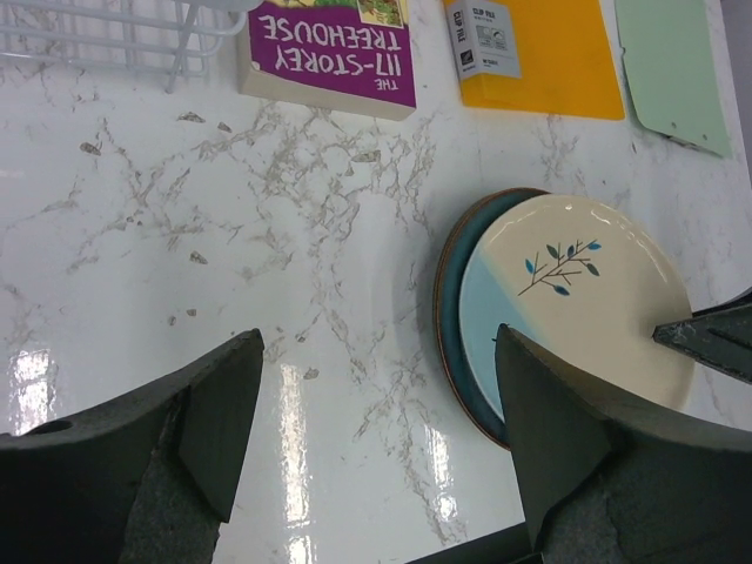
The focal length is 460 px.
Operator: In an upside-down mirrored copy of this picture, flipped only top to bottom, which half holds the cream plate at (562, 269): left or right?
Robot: Right.
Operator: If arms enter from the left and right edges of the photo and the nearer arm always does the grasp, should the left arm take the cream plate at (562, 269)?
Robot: No.
